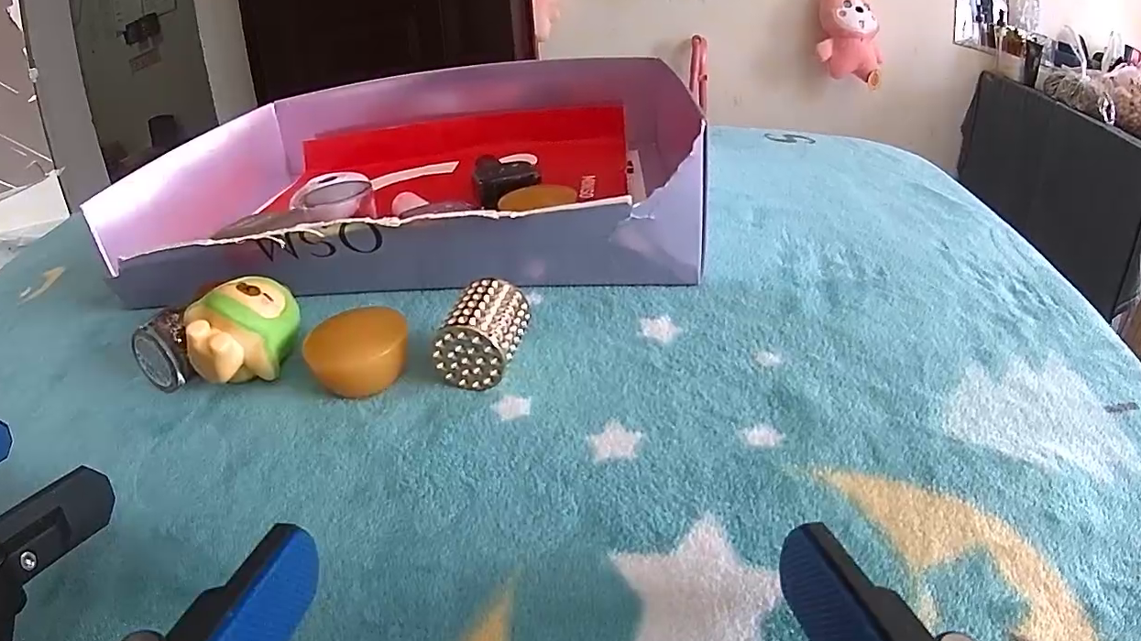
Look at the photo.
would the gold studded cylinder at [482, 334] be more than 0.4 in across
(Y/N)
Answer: Y.
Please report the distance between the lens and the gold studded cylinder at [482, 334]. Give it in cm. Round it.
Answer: Estimated at 16 cm.
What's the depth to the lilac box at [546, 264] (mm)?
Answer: I'd say 213 mm.
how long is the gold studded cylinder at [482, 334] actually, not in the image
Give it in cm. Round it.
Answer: About 4 cm, I think.
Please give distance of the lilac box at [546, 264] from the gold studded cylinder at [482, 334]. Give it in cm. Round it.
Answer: About 6 cm apart.
